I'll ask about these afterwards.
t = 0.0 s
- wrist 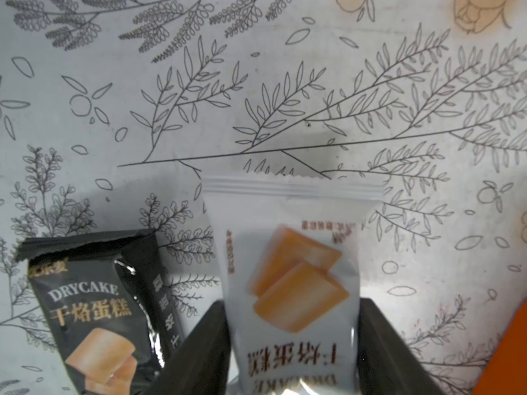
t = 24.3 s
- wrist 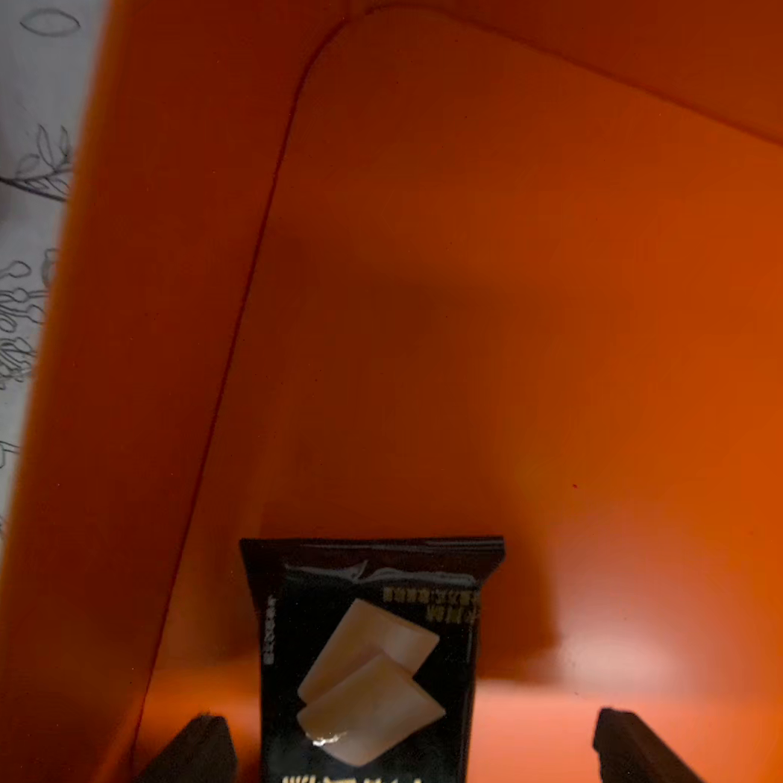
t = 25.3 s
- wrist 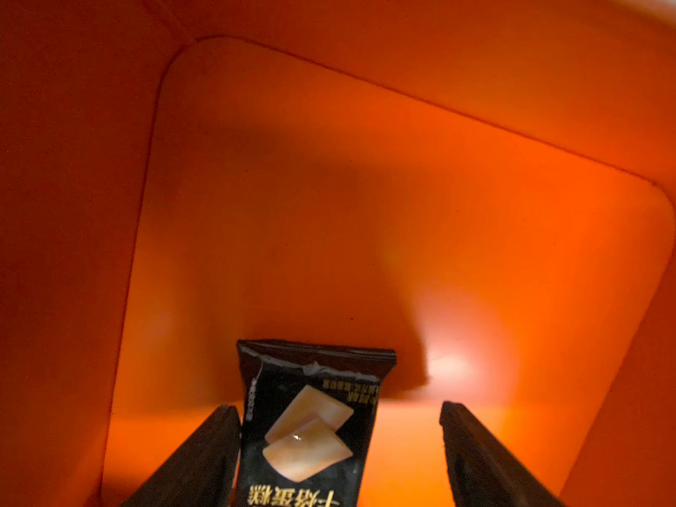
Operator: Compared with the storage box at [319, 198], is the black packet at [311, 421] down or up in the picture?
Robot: down
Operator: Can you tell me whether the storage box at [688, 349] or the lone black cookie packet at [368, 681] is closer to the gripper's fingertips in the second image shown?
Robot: the lone black cookie packet
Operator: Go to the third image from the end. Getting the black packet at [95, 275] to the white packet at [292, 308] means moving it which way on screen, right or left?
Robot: right
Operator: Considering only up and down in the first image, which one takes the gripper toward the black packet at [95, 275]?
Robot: up
